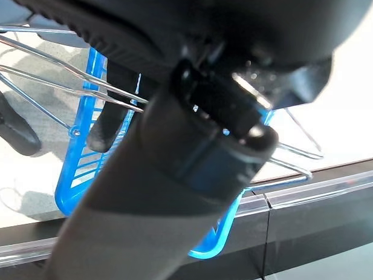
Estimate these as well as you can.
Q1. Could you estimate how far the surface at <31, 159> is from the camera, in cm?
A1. about 43.8 cm

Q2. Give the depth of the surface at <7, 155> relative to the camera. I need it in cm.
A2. about 42.5 cm

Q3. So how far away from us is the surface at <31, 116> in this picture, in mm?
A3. about 415 mm

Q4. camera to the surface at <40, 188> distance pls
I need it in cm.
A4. about 45.9 cm

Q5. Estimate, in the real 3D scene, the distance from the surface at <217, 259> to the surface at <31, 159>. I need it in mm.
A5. about 535 mm

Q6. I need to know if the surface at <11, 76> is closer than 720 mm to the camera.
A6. yes

